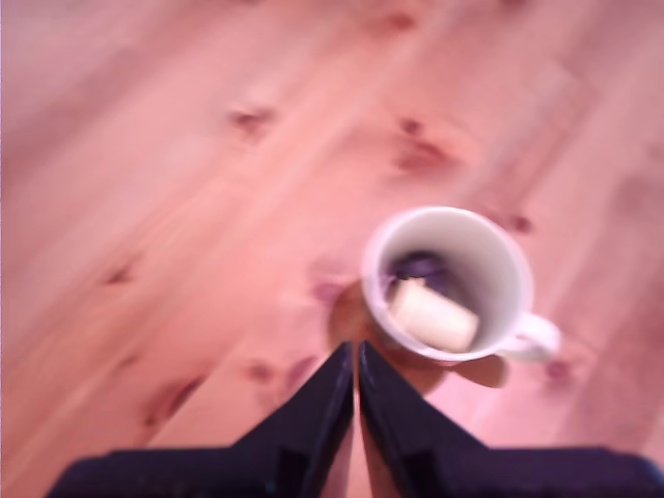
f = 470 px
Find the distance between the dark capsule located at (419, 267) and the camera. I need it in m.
0.286
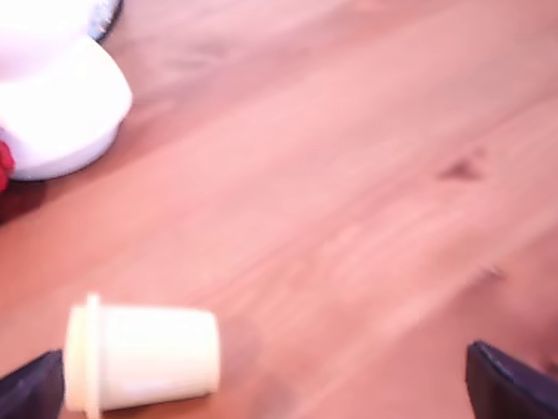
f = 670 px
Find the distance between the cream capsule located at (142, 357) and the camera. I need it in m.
0.192
